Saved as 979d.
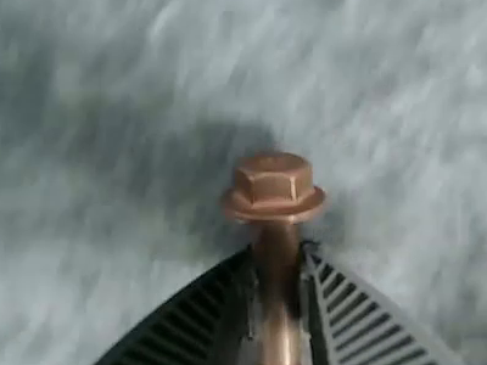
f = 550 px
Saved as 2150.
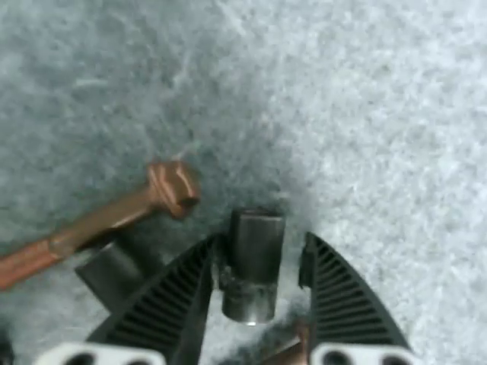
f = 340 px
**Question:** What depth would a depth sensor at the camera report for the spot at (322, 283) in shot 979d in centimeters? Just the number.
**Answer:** 12.0

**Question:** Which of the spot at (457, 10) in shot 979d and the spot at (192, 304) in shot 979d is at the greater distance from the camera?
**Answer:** spot at (457, 10) in shot 979d

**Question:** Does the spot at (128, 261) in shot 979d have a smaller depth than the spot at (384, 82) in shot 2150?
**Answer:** no

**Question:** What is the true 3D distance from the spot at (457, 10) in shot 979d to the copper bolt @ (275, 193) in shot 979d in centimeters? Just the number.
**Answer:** 6.5

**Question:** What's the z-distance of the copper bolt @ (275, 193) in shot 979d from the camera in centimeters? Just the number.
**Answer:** 12.2

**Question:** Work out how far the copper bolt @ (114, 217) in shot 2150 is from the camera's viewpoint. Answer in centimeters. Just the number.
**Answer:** 10.4

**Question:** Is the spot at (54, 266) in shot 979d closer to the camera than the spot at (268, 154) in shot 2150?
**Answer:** no

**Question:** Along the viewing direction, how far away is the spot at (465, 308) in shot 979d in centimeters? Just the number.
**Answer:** 15.4

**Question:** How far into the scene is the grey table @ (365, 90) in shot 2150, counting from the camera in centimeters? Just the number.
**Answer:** 11.8

